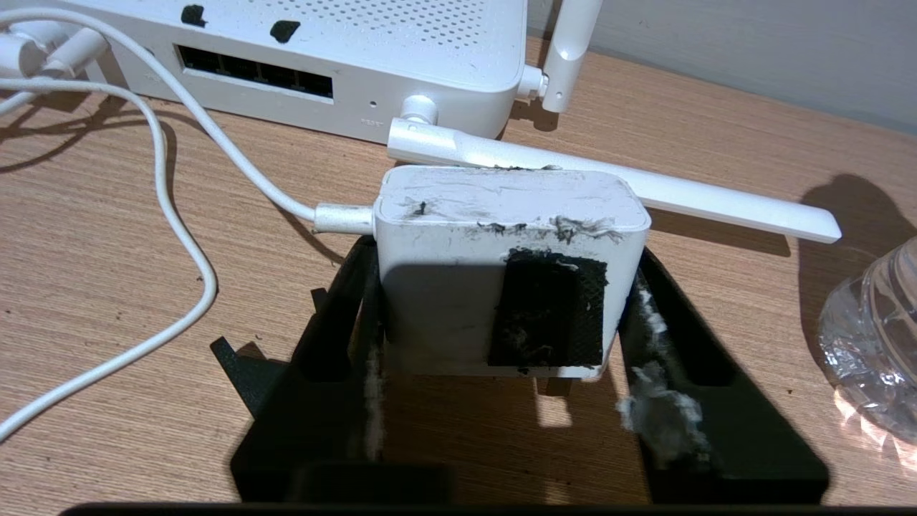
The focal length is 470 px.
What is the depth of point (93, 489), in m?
0.10
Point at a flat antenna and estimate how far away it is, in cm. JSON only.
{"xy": [707, 199], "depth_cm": 15.9}
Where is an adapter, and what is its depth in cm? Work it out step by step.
Location: (502, 264)
Edge pixels: (379, 267), (634, 277)
Span in the image = √((634 - 379)² + (277 - 267)²) = 255 px
True span ≈ 5.6 cm
Depth = focal length · true span / span in the image = 470 · 5.6 / 255 = 10.3 cm
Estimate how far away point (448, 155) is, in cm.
15.1
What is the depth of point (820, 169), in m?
0.23
